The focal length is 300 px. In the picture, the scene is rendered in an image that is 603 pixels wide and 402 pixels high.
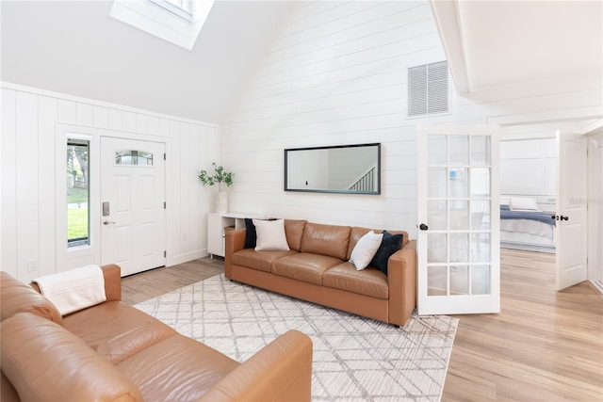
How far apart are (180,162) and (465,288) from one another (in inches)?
172

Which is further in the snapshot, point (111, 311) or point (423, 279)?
point (423, 279)

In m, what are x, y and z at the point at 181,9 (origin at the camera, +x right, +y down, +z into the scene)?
(-1.52, -2.43, 3.86)

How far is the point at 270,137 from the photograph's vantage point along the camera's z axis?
4926 mm

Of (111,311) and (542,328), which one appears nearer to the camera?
(111,311)

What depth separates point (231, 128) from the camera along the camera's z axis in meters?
5.41

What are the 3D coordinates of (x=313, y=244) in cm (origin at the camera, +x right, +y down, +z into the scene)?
(15, 55, 389)

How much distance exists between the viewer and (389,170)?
3820mm

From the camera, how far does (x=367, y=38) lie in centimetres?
395

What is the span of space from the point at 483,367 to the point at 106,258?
4.41 metres

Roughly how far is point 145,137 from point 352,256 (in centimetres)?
342

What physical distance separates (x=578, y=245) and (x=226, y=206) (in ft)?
16.9

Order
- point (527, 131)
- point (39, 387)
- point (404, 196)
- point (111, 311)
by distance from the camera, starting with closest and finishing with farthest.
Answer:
point (39, 387) < point (111, 311) < point (404, 196) < point (527, 131)

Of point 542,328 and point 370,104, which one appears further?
point 370,104

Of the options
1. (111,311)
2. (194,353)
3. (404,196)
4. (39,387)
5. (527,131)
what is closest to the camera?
(39,387)

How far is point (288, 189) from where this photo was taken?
470cm

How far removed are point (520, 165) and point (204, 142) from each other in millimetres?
7361

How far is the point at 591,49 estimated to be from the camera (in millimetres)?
2391

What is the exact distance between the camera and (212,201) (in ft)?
18.2

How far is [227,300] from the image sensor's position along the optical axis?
347 centimetres

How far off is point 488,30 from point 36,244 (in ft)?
15.8

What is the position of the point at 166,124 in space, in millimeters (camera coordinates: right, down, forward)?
(-2100, -1185, 4723)

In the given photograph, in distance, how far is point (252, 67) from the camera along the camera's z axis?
504 centimetres
